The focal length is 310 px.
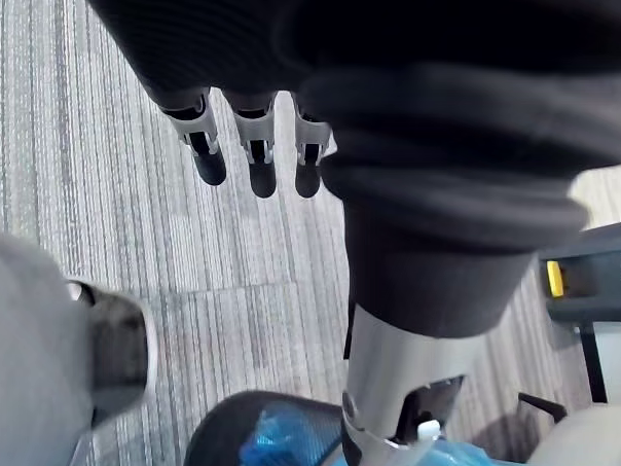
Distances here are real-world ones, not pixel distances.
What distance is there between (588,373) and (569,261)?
15.72 inches

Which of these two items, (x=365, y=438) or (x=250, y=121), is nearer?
(x=365, y=438)

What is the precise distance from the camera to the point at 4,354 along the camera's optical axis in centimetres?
12.9

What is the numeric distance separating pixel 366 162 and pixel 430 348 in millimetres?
40

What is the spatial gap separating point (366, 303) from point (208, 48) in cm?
6.5

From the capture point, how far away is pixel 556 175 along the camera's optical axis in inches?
2.08

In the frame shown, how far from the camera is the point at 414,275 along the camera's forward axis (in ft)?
0.19

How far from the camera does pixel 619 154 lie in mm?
53

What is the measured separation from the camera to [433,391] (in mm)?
68

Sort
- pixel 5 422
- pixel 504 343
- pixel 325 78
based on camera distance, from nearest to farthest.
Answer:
pixel 325 78
pixel 5 422
pixel 504 343

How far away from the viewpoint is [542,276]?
921 millimetres

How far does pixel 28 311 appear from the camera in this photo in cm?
14.6

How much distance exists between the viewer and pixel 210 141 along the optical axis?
15.0 cm

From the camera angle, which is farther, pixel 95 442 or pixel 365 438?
pixel 95 442

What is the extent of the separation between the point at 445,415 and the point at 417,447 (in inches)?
0.45

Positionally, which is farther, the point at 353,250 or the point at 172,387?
the point at 172,387

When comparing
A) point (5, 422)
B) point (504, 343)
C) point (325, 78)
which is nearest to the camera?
point (325, 78)

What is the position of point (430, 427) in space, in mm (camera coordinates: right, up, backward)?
(29, -47, -74)

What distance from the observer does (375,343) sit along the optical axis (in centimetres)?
6.6

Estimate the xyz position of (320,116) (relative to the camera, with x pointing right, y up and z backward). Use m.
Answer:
(0.002, 0.024, -0.064)

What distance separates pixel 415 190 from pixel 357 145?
0.01 metres

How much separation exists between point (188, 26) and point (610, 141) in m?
0.08

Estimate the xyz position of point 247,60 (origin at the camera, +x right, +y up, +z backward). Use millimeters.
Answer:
(-14, 38, -70)
